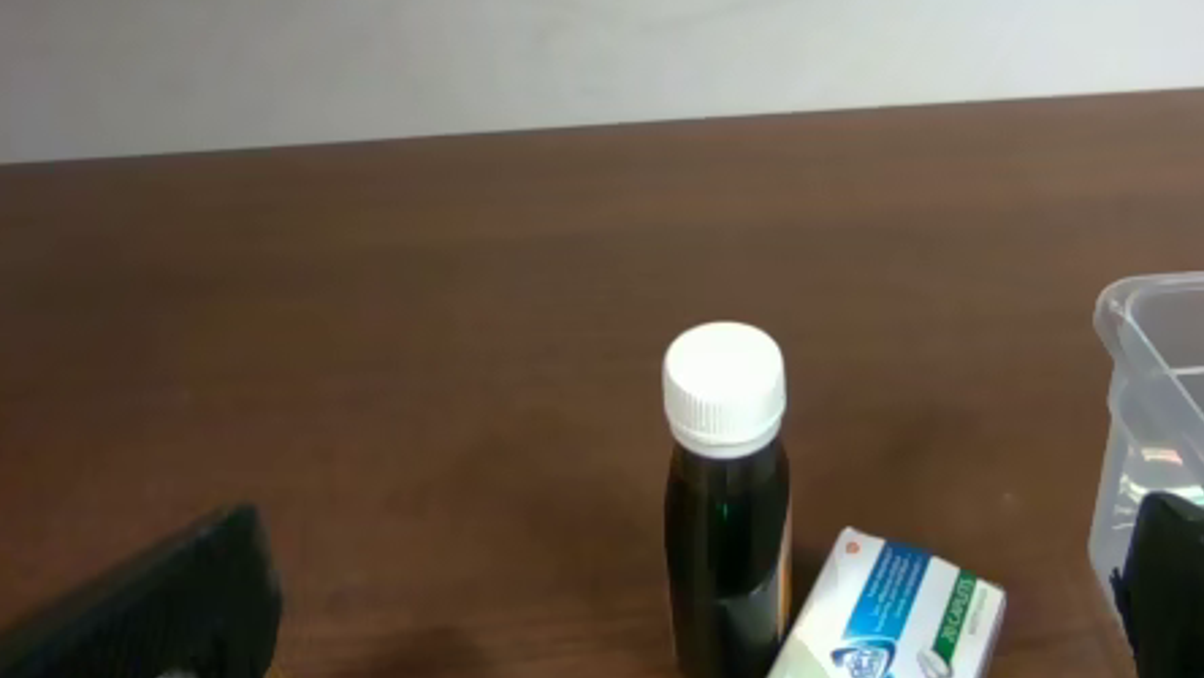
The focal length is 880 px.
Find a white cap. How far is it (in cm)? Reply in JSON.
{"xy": [725, 359], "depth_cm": 21.5}
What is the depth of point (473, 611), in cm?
28.6
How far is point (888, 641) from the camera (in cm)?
23.6
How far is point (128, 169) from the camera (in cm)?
61.0
